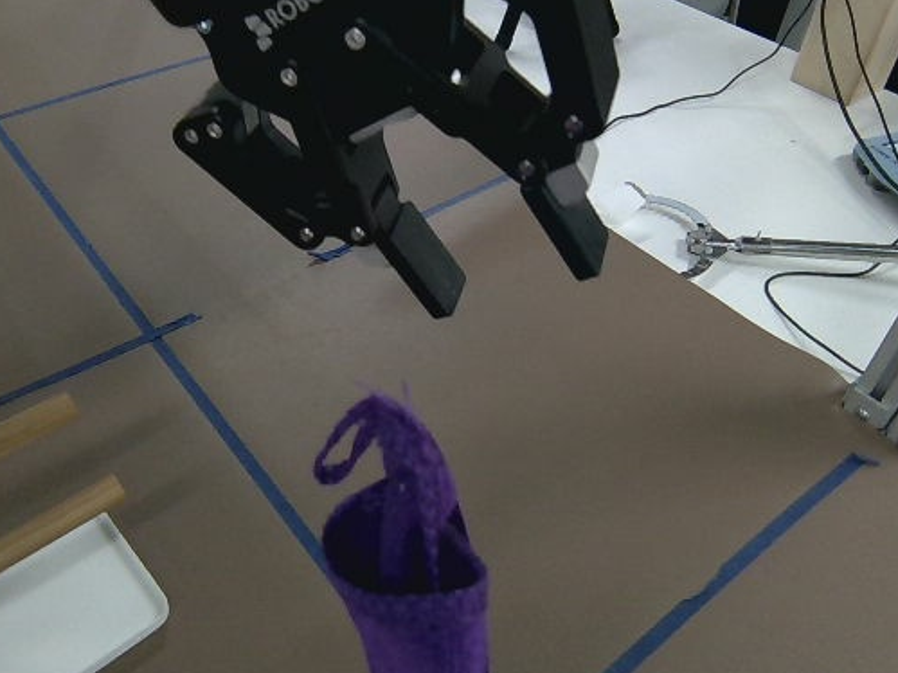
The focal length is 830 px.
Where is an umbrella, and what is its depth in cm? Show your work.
Position in the image: (405, 567)
Endpoints: (344, 599), (475, 553)
Apparent size = √((475 − 344)² + (599 − 553)²) = 139 px
True size ≈ 3.0 cm
Depth = focal length × true size ÷ apparent size = 830 × 3.0 ÷ 139 = 17.9 cm
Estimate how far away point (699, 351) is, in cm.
65.1
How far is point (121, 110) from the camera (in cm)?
90.9
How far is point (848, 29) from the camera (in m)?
1.105
